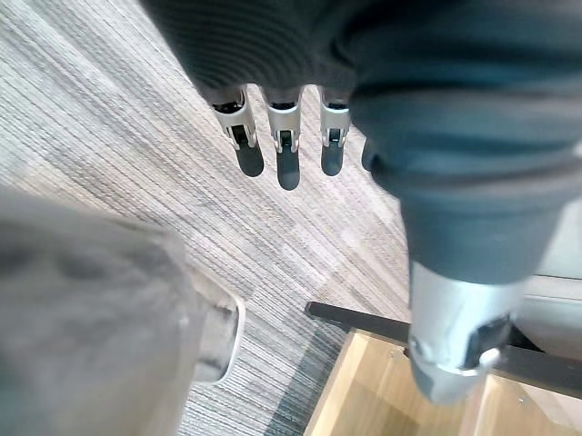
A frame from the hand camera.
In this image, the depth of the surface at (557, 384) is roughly 20cm.
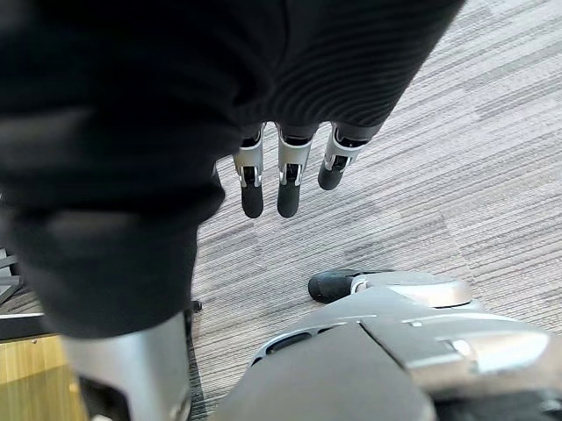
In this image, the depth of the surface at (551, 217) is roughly 44cm.
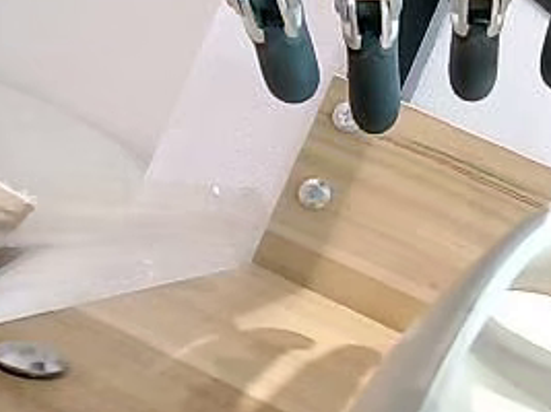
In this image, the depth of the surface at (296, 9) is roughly 16cm.
